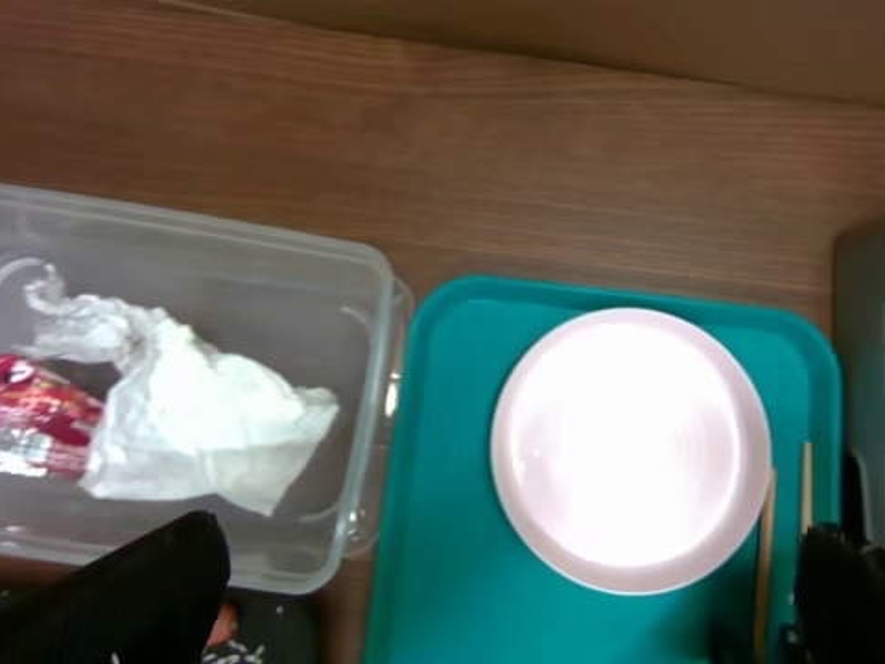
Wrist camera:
Determine whether the red wrapper located at <35, 415> is within 30 centimeters of the end-effector fingertips.
Answer:
No
Relative to my gripper, is the teal tray located at <472, 605> on the left or the right?
Answer:
Left
Which direction and how far sideways to align the fingertips with the white napkin located at <211, 430>?
Answer:
Left by 18.8 centimeters
The teal tray located at <472, 605>: still ahead of the fingertips after they advance 10 centimeters in the direction they face?
Answer:
Yes
The white napkin located at <211, 430> is how far from the camera?
Answer:
37.0 centimeters
